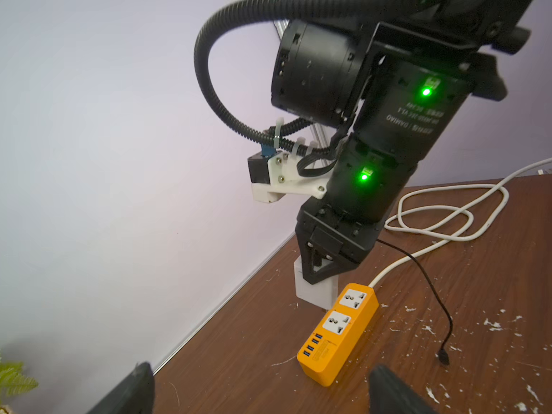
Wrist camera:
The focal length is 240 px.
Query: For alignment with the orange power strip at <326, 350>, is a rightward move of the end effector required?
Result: Yes
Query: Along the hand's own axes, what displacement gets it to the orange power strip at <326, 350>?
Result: 9.4 cm to the right, 20.1 cm down and 16.9 cm forward
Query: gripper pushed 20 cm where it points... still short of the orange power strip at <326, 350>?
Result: No
